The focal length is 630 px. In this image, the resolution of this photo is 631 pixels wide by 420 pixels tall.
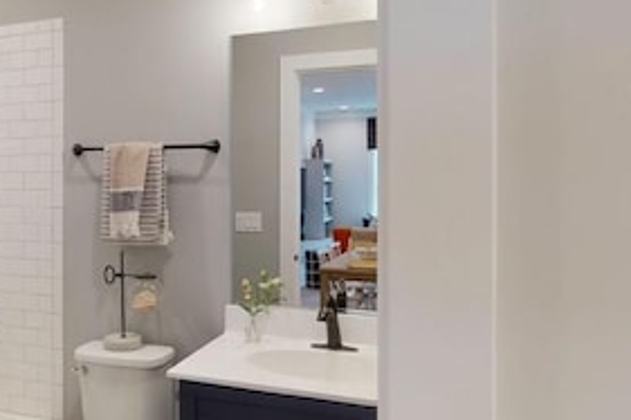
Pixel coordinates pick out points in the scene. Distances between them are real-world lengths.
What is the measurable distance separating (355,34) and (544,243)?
1725 mm

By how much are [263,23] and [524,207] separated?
1827 millimetres

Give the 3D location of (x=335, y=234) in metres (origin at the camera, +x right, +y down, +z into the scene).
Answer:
(0.05, 0.08, 2.31)

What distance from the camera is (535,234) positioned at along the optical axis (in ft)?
1.96

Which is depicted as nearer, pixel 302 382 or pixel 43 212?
pixel 302 382

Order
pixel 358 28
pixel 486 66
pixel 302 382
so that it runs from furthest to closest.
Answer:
pixel 358 28 > pixel 302 382 > pixel 486 66

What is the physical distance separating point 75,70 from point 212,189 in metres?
0.76

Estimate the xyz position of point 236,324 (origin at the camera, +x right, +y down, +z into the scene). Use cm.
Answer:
(-30, 41, 229)

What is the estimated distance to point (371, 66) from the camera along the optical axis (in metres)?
2.18

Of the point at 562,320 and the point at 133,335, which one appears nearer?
the point at 562,320

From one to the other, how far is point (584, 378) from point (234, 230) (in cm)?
179

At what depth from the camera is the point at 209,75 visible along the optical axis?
230cm

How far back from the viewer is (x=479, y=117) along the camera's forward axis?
1.94 feet

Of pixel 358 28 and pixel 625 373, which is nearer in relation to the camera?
pixel 625 373

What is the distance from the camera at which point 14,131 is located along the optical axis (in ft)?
8.06

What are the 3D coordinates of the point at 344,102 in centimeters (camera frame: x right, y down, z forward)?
(8, -37, 222)

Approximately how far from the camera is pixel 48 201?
2439 mm

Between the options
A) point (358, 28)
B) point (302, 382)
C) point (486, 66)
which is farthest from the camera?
point (358, 28)

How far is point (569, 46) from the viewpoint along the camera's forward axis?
58cm

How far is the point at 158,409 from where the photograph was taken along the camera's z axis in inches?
90.1

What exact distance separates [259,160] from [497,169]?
173cm

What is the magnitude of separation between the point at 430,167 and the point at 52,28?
7.45 feet

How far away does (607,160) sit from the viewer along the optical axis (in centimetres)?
58
